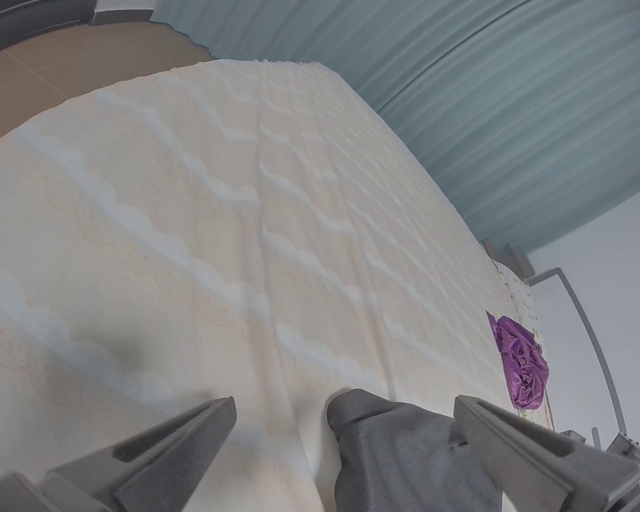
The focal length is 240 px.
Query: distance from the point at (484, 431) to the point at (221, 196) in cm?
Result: Roughly 20.5 centimeters
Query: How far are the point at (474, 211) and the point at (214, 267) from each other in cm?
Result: Roughly 190.9 centimeters
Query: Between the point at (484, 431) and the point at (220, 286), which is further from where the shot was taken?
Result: The point at (220, 286)
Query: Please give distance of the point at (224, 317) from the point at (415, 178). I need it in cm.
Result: Roughly 82.5 centimeters
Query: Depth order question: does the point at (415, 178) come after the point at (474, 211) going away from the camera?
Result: No
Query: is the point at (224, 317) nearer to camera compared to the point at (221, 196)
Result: Yes
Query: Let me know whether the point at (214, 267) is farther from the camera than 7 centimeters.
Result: Yes
